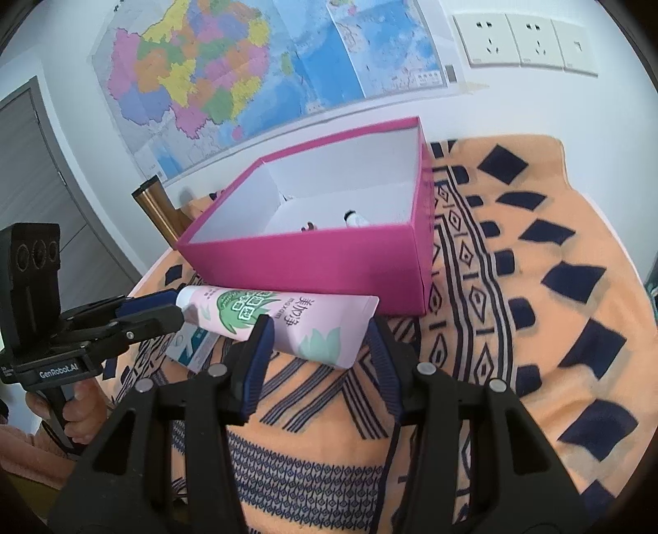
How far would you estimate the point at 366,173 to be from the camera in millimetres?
385

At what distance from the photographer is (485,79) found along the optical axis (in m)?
0.235

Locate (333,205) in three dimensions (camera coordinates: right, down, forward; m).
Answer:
(0.024, -0.086, 0.407)

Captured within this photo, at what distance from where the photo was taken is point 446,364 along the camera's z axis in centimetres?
16.6

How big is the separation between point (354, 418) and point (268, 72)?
1.643 feet

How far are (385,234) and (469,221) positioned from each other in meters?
0.186

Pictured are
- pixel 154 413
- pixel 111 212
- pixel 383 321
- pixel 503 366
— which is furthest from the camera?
pixel 111 212

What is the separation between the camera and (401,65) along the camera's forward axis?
0.911 ft

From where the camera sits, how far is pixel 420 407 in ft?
0.204

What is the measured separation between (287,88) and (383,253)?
14.38 inches

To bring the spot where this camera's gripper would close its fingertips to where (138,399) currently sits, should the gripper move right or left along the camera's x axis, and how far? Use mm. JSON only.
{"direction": "left", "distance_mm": 56}

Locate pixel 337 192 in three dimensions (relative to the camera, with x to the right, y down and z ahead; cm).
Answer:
(3.3, -11.5, 43.2)

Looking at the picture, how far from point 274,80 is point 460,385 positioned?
0.477 meters

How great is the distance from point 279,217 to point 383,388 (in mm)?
400

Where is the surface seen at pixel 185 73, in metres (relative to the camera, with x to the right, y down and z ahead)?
(-0.292, -0.405, 0.387)

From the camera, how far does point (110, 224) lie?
43.93 inches

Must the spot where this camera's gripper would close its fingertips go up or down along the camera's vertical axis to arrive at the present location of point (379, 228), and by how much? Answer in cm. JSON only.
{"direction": "up", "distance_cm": 5.5}

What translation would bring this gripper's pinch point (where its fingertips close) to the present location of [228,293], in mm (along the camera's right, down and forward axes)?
(-61, -13, 30)

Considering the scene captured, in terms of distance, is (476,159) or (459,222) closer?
(459,222)

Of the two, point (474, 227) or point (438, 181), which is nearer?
point (474, 227)

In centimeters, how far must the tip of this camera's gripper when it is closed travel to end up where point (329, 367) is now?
9.9

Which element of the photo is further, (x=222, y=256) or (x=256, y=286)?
(x=256, y=286)

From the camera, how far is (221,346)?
0.275 m

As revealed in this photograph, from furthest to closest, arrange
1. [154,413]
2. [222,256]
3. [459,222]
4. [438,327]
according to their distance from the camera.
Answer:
[459,222] → [222,256] → [438,327] → [154,413]

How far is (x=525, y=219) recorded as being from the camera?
23.1 cm

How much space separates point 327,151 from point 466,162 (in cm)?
21.9

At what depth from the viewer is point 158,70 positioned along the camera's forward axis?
39.0 cm
